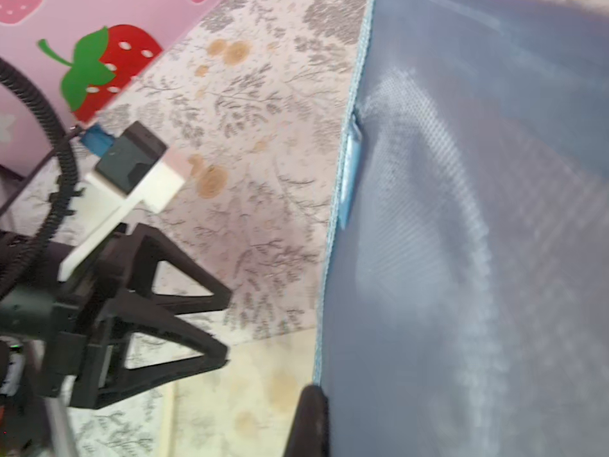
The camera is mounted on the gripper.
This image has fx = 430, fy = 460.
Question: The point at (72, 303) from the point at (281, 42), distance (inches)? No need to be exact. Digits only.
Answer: 16

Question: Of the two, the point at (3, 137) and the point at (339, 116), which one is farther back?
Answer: point at (3, 137)

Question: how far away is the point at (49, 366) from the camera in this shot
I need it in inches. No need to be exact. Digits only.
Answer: 11

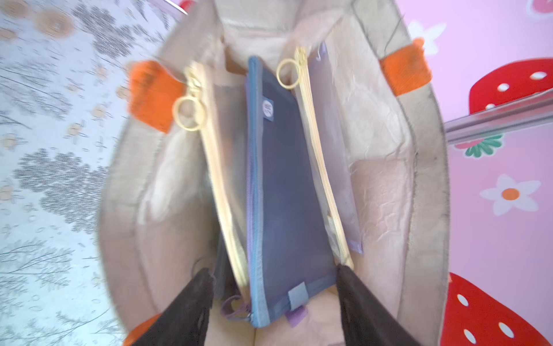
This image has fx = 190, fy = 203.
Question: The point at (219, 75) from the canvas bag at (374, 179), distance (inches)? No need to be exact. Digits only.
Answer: 8

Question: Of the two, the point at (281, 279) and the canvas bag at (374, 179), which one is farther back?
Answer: canvas bag at (374, 179)

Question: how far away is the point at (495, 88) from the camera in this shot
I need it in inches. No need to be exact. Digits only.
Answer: 12

